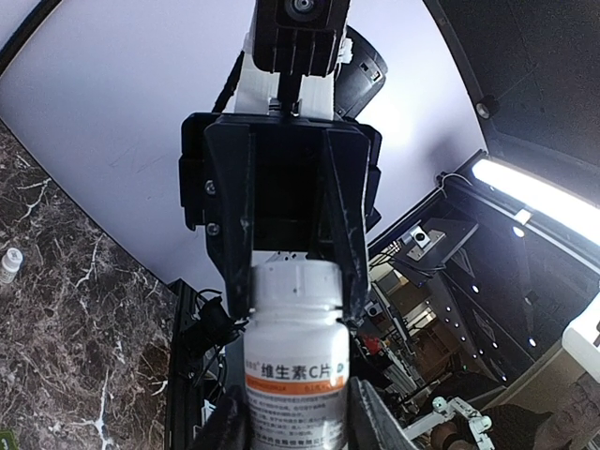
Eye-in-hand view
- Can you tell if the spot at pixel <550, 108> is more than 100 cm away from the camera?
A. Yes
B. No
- A.
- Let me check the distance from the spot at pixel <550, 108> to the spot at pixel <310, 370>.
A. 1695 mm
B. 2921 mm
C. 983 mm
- B.
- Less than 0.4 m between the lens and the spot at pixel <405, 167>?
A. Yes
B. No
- B.
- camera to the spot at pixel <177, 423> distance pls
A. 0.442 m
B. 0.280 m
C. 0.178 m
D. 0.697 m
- A.
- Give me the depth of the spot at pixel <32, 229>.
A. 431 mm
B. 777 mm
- A.
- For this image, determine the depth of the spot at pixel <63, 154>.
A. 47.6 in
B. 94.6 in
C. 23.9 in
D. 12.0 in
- C.
